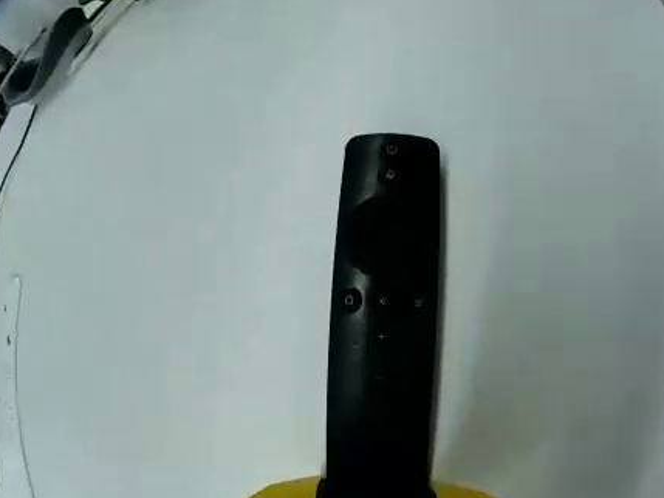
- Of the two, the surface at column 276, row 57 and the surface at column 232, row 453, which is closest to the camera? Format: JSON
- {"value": "surface at column 232, row 453"}
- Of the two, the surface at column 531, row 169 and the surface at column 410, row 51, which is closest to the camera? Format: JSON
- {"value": "surface at column 531, row 169"}
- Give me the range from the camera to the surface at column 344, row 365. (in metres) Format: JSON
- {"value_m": 0.105}
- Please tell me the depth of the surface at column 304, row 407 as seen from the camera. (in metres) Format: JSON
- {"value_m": 0.122}
